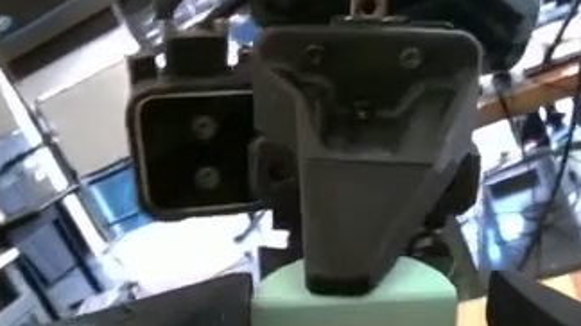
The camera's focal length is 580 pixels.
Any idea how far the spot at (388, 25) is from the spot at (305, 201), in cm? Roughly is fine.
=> It's about 6 centimetres.
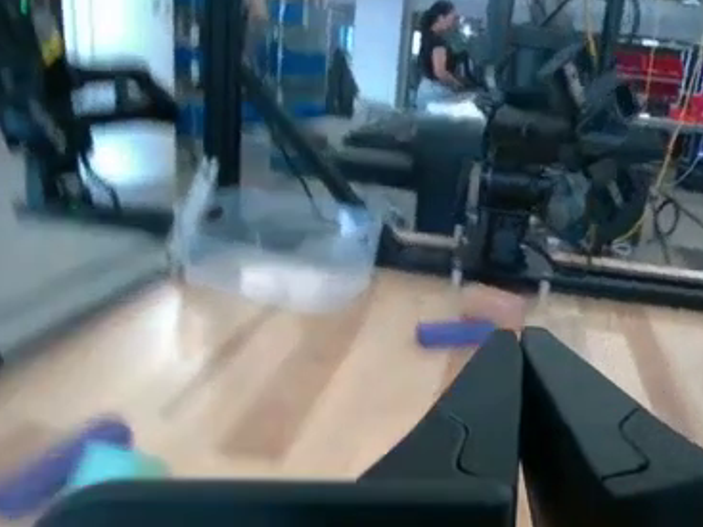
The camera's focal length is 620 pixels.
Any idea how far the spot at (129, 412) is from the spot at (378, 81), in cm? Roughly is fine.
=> It's about 407 centimetres.
